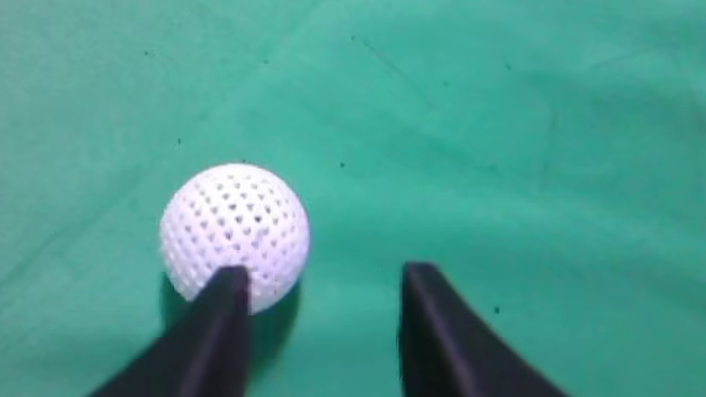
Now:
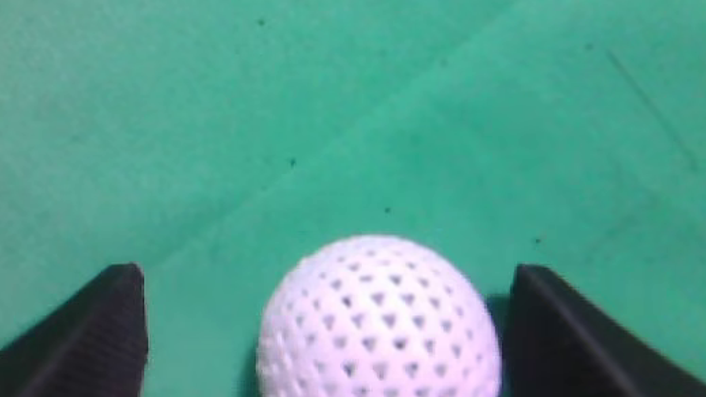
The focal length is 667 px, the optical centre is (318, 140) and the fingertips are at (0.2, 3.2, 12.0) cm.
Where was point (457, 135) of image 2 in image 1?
[280, 105]
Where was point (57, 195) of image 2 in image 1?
[26, 181]
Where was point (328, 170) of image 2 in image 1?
[202, 141]
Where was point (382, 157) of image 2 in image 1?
[235, 127]
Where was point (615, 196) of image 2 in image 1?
[385, 129]
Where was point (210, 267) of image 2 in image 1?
[133, 213]
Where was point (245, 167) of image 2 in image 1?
[149, 147]
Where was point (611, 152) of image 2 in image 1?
[377, 102]
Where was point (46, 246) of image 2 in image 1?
[21, 216]
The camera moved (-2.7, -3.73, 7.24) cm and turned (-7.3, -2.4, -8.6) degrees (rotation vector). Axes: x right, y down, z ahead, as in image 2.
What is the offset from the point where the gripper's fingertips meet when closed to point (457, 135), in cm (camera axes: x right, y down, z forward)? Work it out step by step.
Same point in image 1: (280, 105)
Lens distortion: small
Without the rotation = (280, 105) rotated by (7.3, 2.4, 8.6) degrees = (320, 16)
Parallax in x = 320 - 457 = -137 px
Pixels from centre = 320 - 318 = 2 px
Depth = (focal length × move right - pixels from centre × move ahead) / parallax = (667 × (-2.7) - 2 × 7.24) / (-137) = (-1800.9 - 14.48) / (-137) = -1815.38 / (-137) = 13.3 cm
Right of the camera = (x - centre x) × depth / focal length = (457 - 318) × 13.3 / 667 = 2.8 cm
Down from the camera = (y - centre y) × depth / focal length = (135 - 140) × 13.3 / 667 = -0.1 cm
From the fingertips = (right, down, depth) - fingertips = (2.8, -0.1, 13.3) - (0.2, 3.2, 12.0) = (2.6, -3.3, 1.3) cm
Between the fingers? no
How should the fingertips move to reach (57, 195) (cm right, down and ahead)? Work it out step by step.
Same point in image 1: (26, 181)
Lens distortion: small
Without the rotation = (26, 181) rotated by (7.3, 2.4, 8.6) degrees = (61, 55)
Parallax in y = 55 - 195 = -140 px
Pixels from centre = 55 - 140 = -85 px
Depth = (focal length × move down - pixels from centre × move ahead) / parallax = (667 × (-3.73) - (-85) × 7.24) / (-140) = (-2487.91 - (-615.4)) / (-140) = -1872.51 / (-140) = 13.4 cm
Right of the camera = (x - centre x) × depth / focal length = (57 - 318) × 13.4 / 667 = -5.2 cm
Down from the camera = (y - centre y) × depth / focal length = (195 - 140) × 13.4 / 667 = 1.1 cm
From the fingertips = (right, down, depth) - fingertips = (-5.2, 1.1, 13.4) - (0.2, 3.2, 12.0) = (-5.4, -2.1, 1.4) cm
Between the fingers? no
